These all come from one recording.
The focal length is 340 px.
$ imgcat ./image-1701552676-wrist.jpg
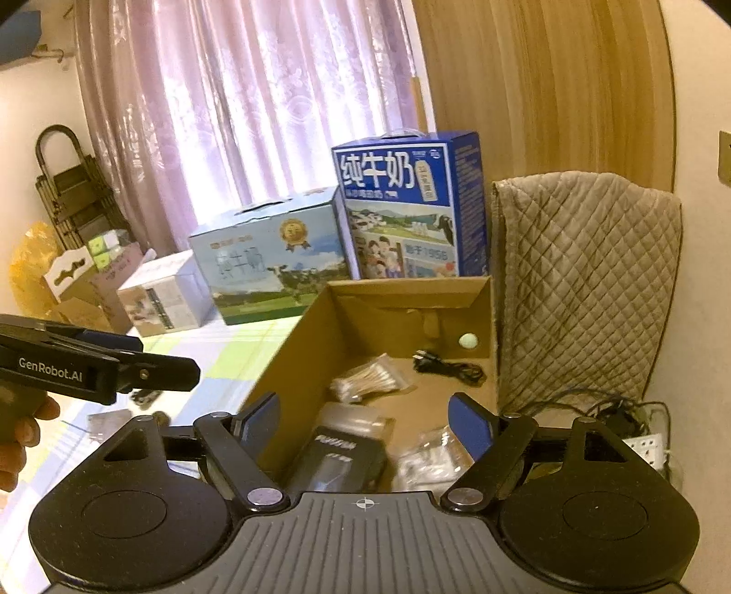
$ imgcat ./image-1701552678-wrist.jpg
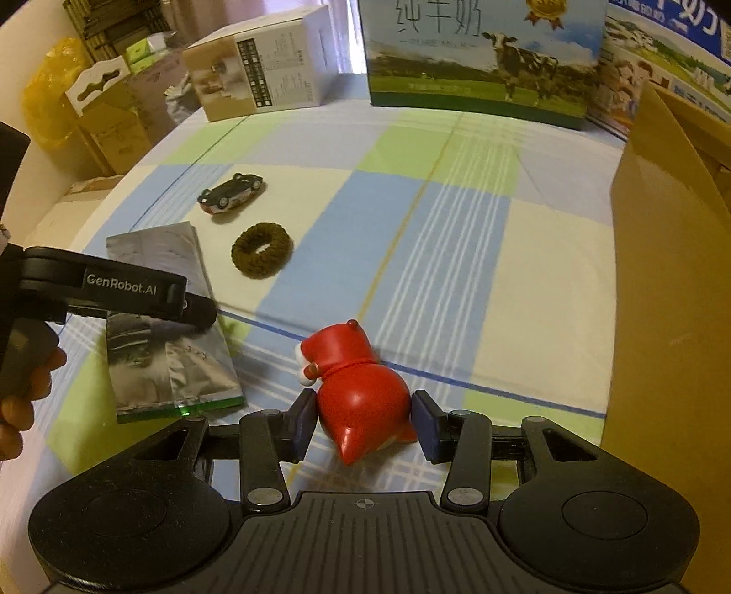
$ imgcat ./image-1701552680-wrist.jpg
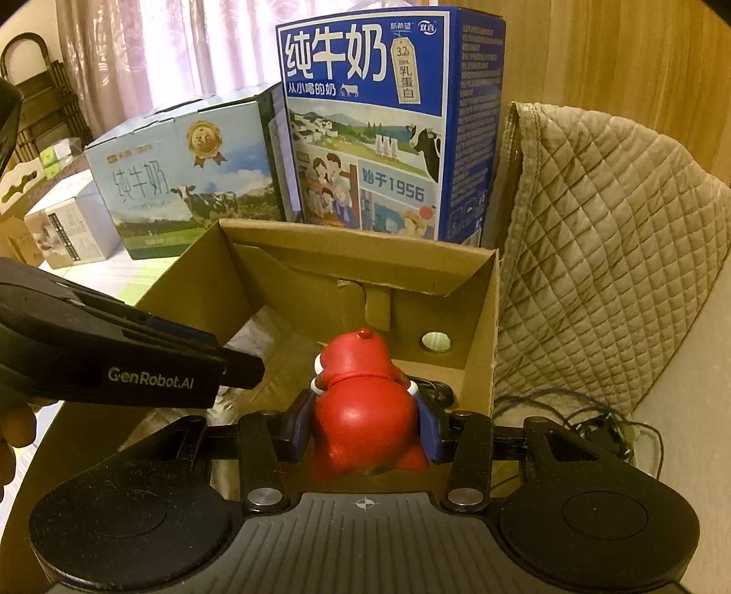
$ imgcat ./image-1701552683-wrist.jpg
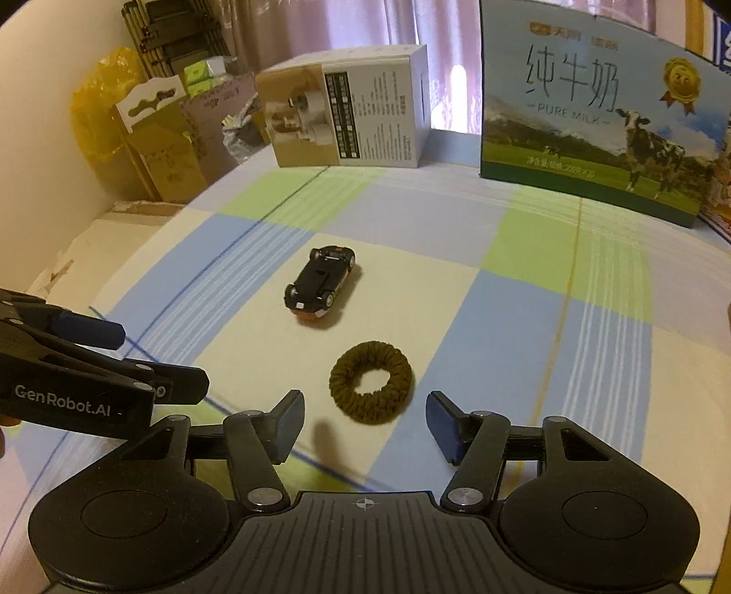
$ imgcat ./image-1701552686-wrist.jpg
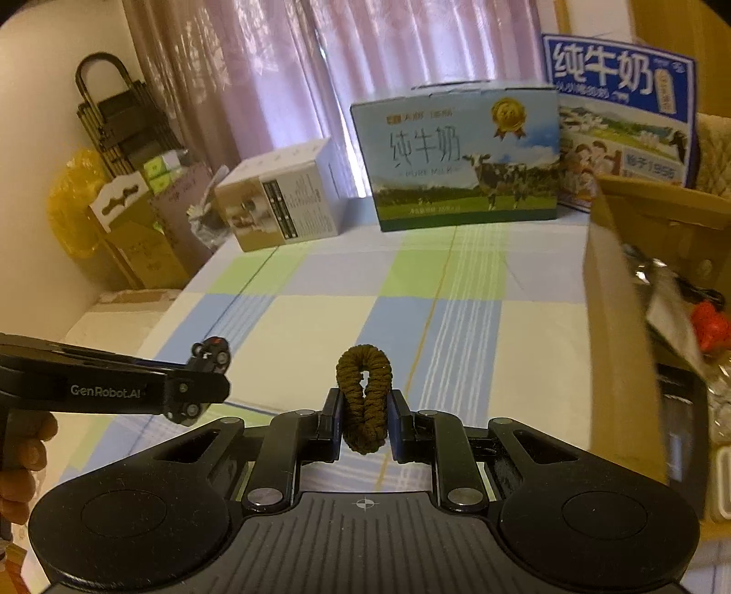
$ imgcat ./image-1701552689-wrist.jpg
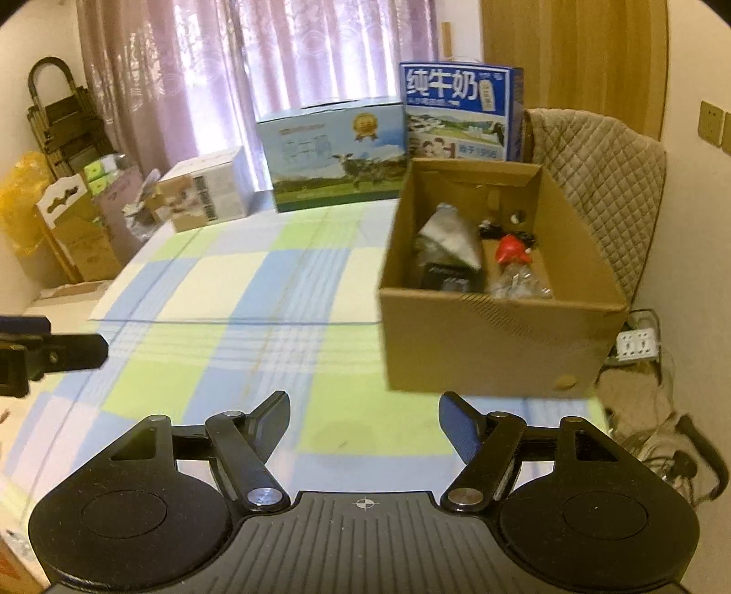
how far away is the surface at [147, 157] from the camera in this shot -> I'd estimate 57.4 inches.
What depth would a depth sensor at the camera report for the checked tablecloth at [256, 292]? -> I'd say 19.4 inches.
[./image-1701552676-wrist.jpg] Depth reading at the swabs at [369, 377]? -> It's 17.3 inches away.
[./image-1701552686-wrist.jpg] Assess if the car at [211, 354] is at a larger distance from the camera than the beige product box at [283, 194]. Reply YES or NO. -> NO.
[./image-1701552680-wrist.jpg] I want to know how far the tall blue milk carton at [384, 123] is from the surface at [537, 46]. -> About 8.7 inches apart.
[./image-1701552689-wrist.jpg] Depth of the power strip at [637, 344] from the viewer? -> That's 24.4 inches.
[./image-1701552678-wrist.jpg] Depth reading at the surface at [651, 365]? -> Its depth is about 4.8 inches.
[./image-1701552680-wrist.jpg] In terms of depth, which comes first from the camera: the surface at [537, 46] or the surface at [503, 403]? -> The surface at [537, 46] is nearer the lens.
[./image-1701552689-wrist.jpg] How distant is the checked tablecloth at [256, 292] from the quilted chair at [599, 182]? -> Somewhere around 29.9 inches.
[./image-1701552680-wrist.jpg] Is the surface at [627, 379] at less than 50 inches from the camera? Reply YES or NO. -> YES.
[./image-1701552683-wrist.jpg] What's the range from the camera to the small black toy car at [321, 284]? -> 8.8 inches, roughly.
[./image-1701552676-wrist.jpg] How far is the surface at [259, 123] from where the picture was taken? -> It's roughly 50.0 inches from the lens.
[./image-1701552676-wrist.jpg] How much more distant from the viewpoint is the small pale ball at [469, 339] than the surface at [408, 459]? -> The small pale ball at [469, 339] is farther by 4.2 inches.
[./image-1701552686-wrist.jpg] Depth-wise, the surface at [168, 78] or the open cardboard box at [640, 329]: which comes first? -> Closer: the open cardboard box at [640, 329]
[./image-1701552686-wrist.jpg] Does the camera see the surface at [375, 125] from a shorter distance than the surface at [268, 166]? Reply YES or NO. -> YES.
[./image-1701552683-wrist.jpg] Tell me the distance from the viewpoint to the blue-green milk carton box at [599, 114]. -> 8.7 inches.
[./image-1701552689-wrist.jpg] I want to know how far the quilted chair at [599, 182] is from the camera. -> Its depth is about 23.9 inches.
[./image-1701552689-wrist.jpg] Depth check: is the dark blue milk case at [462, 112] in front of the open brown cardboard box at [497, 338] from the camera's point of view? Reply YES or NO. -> NO.
